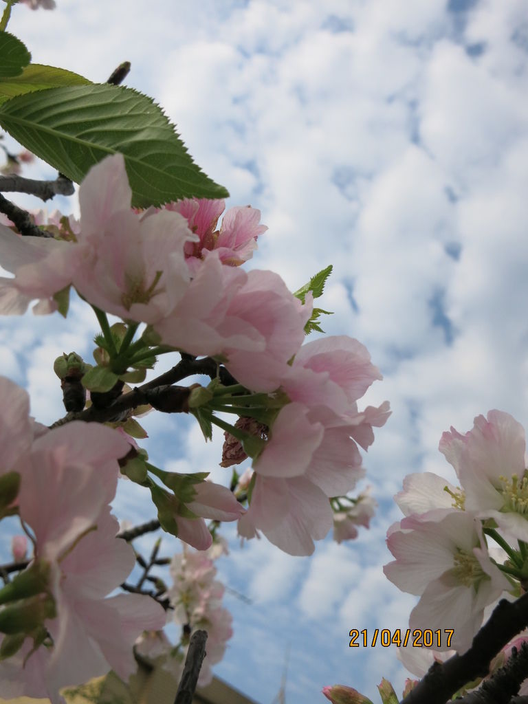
Tell me if the pink cherry blossom seen at (128, 248) is wider than 2 inches. Reply YES or NO.
NO

longest dimension the cherry blossom seen at (445, 573)
Tell me briefly.
I'd say 1.7 inches.

Between the pink cherry blossom seen at (128, 248) and the cherry blossom seen at (445, 573), which is nearer the lens? Tell me briefly.
the pink cherry blossom

